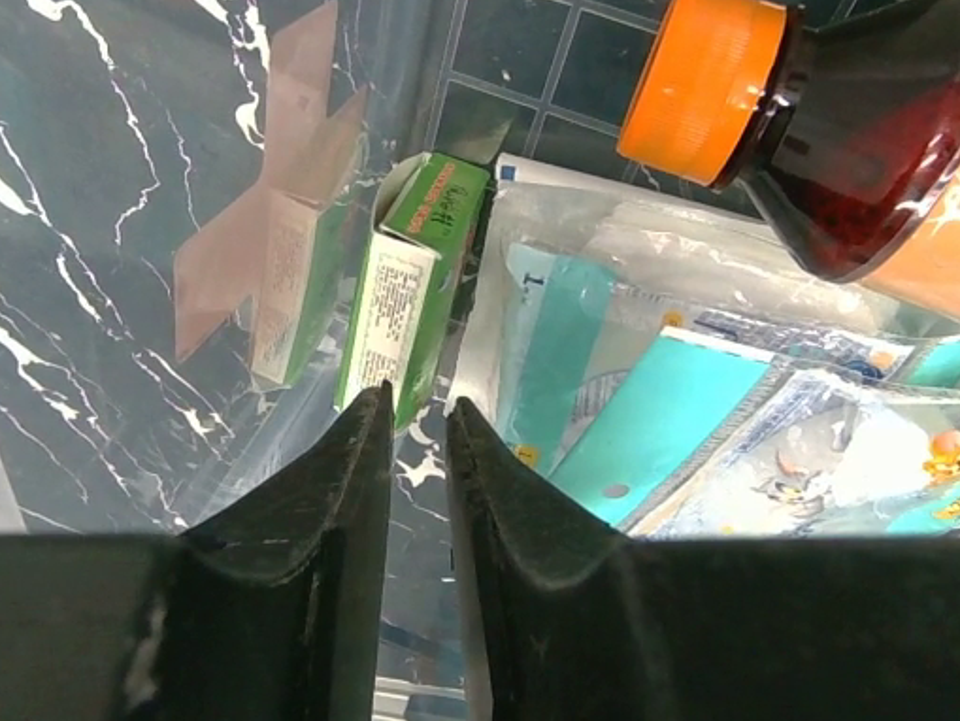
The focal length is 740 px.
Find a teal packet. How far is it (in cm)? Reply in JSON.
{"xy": [723, 438], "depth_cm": 13.2}
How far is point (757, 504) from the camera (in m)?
0.141
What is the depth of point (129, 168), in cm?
20.3
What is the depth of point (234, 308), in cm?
22.5
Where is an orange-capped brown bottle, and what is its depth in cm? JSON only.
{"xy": [881, 133], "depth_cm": 9.8}
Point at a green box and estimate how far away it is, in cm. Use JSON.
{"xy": [429, 202], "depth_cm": 15.2}
